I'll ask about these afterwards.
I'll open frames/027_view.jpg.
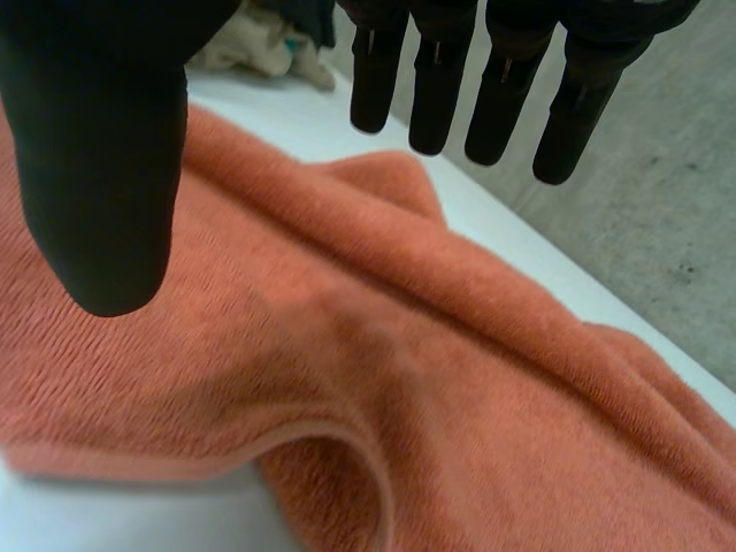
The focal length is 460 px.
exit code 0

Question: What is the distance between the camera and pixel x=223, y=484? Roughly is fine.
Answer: 165 mm.

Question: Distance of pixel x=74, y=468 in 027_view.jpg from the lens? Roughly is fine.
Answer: 145 mm.

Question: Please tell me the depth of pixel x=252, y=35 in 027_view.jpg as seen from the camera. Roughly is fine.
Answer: 482 mm.

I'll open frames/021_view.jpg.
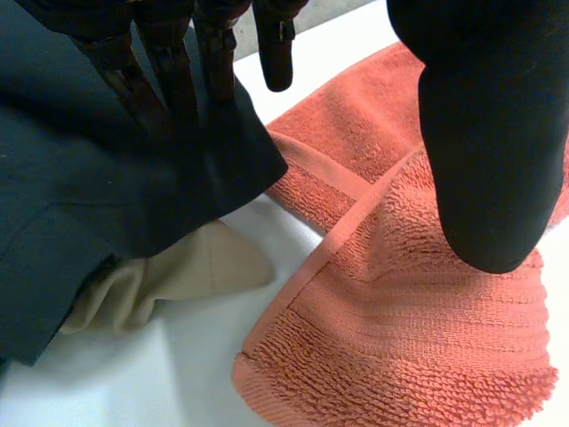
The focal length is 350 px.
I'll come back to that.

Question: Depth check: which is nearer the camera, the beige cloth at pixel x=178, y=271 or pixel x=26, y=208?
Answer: Pixel x=26, y=208.

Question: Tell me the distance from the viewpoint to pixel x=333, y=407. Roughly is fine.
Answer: 131 mm.

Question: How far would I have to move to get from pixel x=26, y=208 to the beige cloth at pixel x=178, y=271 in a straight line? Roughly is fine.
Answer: 69 mm.

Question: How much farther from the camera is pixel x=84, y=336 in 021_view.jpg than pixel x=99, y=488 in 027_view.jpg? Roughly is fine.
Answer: 28 mm.

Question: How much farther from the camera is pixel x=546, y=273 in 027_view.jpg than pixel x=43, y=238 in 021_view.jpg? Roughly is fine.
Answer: 401 mm.

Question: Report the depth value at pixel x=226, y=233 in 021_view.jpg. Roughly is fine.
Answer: 181 mm.

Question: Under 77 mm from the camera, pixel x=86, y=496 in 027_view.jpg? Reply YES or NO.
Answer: NO.

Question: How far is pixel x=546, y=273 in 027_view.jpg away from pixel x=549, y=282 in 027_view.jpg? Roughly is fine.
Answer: 17 mm.

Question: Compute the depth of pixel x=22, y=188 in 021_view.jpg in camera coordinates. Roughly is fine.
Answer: 143 mm.

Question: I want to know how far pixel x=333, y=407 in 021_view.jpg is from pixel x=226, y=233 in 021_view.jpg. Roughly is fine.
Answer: 95 mm.

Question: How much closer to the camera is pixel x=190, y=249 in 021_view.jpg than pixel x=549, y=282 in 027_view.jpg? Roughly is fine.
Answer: 349 mm.

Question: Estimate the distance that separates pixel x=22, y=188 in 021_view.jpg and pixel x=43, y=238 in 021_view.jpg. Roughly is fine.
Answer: 25 mm.

